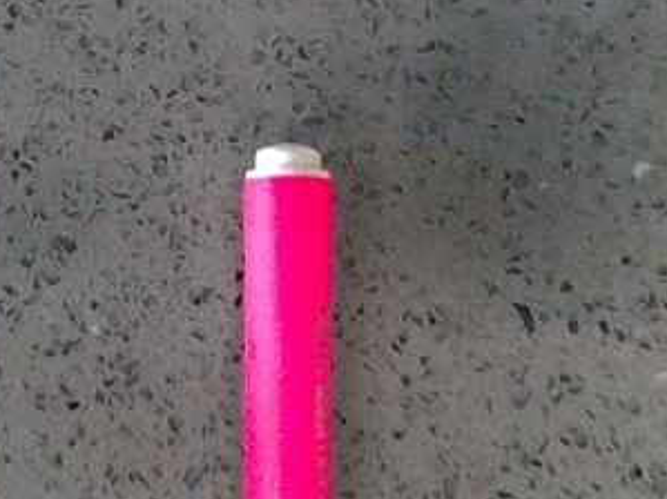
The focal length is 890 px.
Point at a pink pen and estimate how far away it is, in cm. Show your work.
Pixel: (288, 194)
Edges: (246, 437), (331, 437)
Size in pixels = 331 - 246 = 85 px
Actual size ~ 1.4 cm
Depth = focal length * actual size / size in pixels = 890 * 1.4 / 85 = 14.7 cm
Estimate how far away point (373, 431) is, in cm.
15.6
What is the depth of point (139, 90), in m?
0.17
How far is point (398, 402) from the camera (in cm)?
15.6
